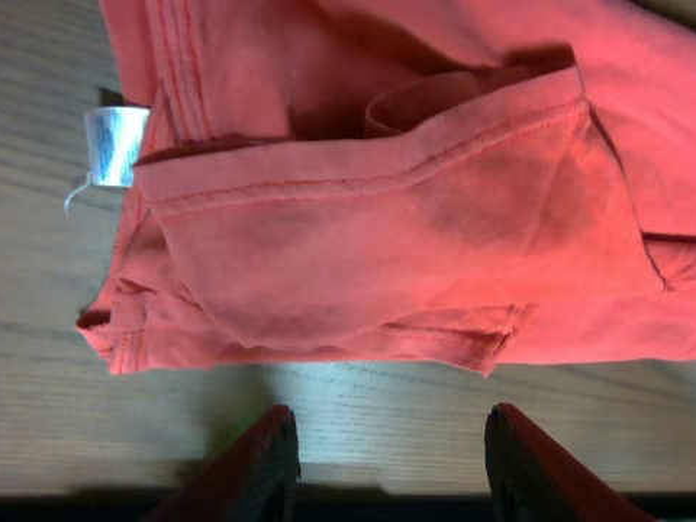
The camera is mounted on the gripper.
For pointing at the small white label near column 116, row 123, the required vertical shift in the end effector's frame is up.
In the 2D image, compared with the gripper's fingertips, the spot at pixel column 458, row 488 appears lower.
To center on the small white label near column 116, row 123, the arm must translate left.
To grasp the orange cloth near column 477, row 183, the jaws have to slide right.
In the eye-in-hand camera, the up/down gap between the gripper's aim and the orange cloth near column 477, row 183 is 0.7 in up.
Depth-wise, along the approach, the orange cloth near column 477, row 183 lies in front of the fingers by 4.3 in.
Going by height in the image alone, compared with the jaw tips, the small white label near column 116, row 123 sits higher.
